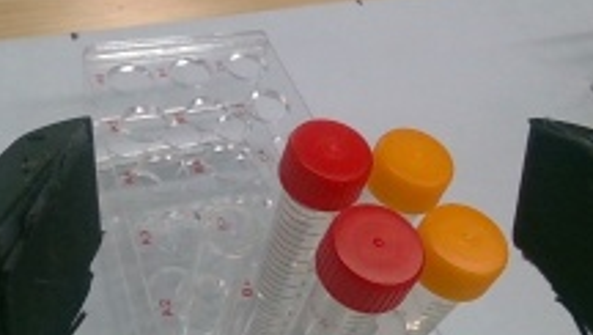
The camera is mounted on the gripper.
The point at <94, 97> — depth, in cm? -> Estimated at 21.3cm.
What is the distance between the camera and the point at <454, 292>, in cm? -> 13.9cm or so.
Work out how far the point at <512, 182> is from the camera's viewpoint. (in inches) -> Looks like 13.3in.
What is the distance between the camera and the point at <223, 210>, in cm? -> 19.5cm, roughly.
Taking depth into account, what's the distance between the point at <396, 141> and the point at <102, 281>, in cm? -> Approximately 14.7cm.
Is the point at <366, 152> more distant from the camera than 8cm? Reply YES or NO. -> YES.
